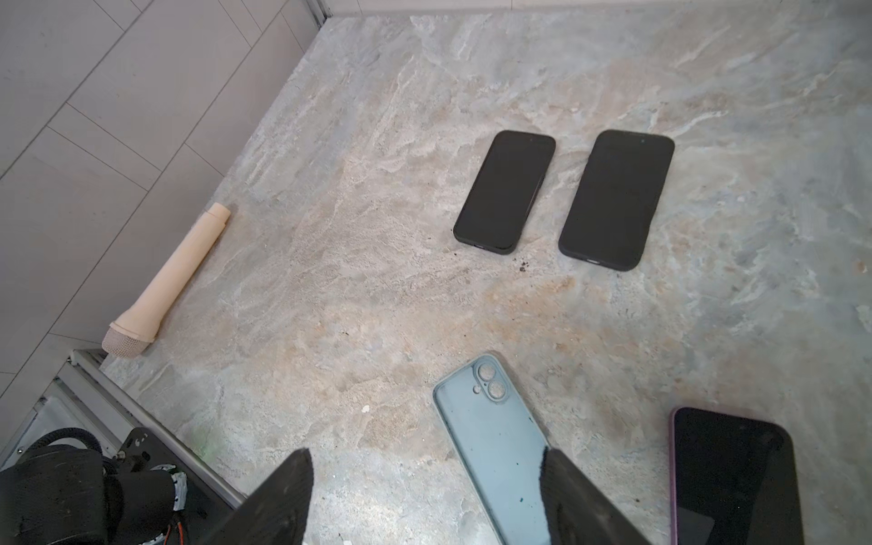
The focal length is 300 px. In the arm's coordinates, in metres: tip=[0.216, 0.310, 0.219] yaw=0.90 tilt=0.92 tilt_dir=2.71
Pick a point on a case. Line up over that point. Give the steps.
Case: at (496, 453)
Going straight down, the gripper lands at: (486, 447)
Offset right in the picture ≈ 0.009 m
Offset up in the picture ≈ -0.005 m
Picture right, in the arm's axes = (cos(yaw), sin(yaw)) = (cos(0.90), sin(0.90)) = (0.622, 0.783)
Picture up, in the arm's axes = (-sin(yaw), cos(yaw)) = (-0.783, 0.622)
Move = offset right × picture right + offset up × picture up = 0.009 × (0.622, 0.783) + (-0.005) × (-0.783, 0.622) = (0.010, 0.004) m
New position = tip + move = (0.216, 0.310) + (0.010, 0.004) = (0.226, 0.314) m
Distance to move = √(0.010² + 0.004²) = 0.011 m
Lined up already (within 0.02 m)? 0.011 < 0.02, so yes
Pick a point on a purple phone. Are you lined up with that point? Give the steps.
Purple phone: at (736, 476)
Going straight down, the gripper lands at: (486, 447)
Offset right in the picture ≈ 0.179 m
Offset up in the picture ≈ -0.018 m
Picture right, in the arm's axes = (cos(yaw), sin(yaw)) = (cos(0.90), sin(0.90)) = (0.622, 0.783)
Picture up, in the arm's axes = (-sin(yaw), cos(yaw)) = (-0.783, 0.622)
Move = offset right × picture right + offset up × picture up = 0.179 × (0.622, 0.783) + (-0.018) × (-0.783, 0.622) = (0.125, 0.129) m
New position = tip + move = (0.216, 0.310) + (0.125, 0.129) = (0.341, 0.439) m
Distance to move = √(0.125² + 0.129²) = 0.180 m
Lined up (within 0.02 m)? 0.180 ≥ 0.02, so no
